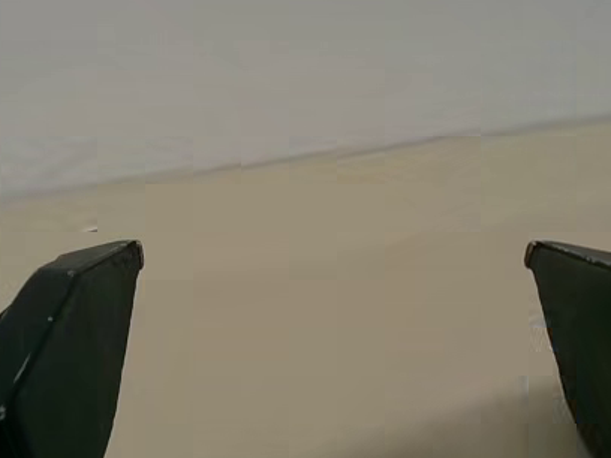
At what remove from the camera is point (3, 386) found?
6.0 cm

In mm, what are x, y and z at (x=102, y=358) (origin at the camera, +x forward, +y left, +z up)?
(80, 28, -18)

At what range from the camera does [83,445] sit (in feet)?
0.236

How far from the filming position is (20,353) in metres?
0.064

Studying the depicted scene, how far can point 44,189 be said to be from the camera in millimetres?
512

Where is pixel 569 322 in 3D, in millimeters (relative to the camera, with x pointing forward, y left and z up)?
(90, -40, -14)

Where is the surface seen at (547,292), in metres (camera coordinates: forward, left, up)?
(0.099, -0.040, -0.011)

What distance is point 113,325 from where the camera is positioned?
3.38 inches

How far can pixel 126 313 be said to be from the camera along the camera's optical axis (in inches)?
3.68

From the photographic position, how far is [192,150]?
53.1 cm

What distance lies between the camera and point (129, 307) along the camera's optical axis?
9.6 cm

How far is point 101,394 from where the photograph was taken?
78 millimetres
